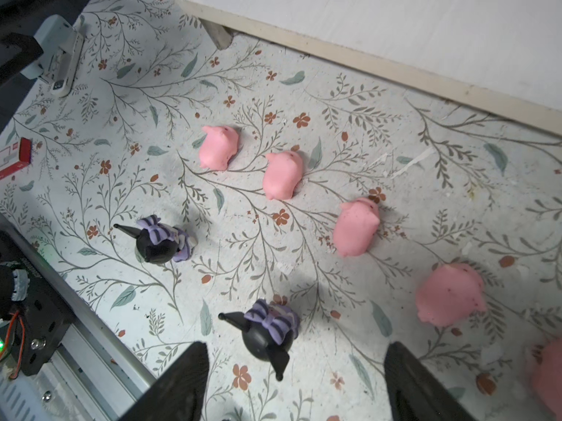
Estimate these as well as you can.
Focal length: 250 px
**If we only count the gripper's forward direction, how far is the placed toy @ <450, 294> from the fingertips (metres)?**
Looks like 0.060 meters.

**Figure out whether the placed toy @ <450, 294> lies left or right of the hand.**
Right, I think.

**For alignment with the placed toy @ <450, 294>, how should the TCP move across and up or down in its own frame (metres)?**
You'd move 0.103 meters to the right and 0.030 meters down.

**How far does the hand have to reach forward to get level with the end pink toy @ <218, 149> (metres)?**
It's 0.182 meters.

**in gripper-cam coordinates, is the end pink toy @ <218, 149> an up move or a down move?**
Up.

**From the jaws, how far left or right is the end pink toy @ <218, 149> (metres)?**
Should be 0.074 meters to the left.

